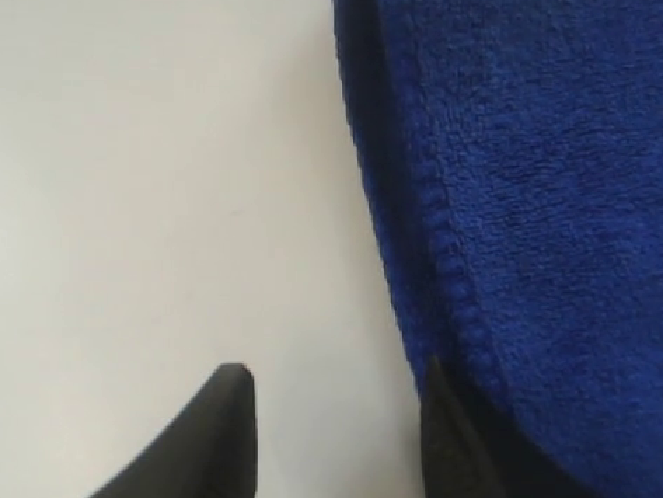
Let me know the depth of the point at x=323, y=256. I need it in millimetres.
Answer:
about 151 millimetres
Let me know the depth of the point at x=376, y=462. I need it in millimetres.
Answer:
about 141 millimetres
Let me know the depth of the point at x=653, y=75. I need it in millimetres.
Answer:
about 143 millimetres
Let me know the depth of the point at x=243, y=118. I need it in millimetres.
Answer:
about 161 millimetres
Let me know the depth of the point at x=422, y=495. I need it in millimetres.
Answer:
about 138 millimetres
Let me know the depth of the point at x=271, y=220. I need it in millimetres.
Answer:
about 154 millimetres
